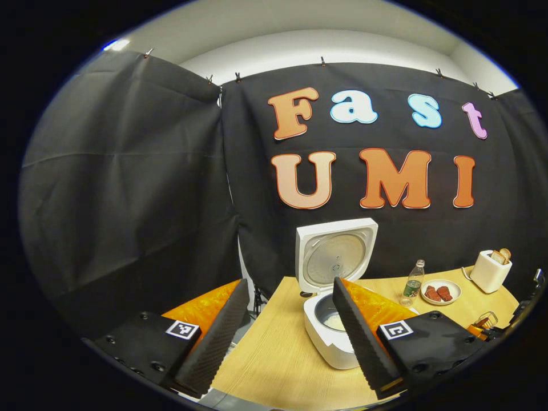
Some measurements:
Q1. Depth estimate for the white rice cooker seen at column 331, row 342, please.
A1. Roughly 28.8 cm.

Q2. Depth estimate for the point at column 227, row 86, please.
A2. Roughly 88.7 cm.

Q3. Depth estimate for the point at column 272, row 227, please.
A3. Roughly 99.1 cm.

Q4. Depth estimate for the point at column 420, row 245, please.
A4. Roughly 64.1 cm.

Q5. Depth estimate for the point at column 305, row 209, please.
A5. Roughly 84.1 cm.

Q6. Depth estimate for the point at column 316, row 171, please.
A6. Roughly 78.6 cm.

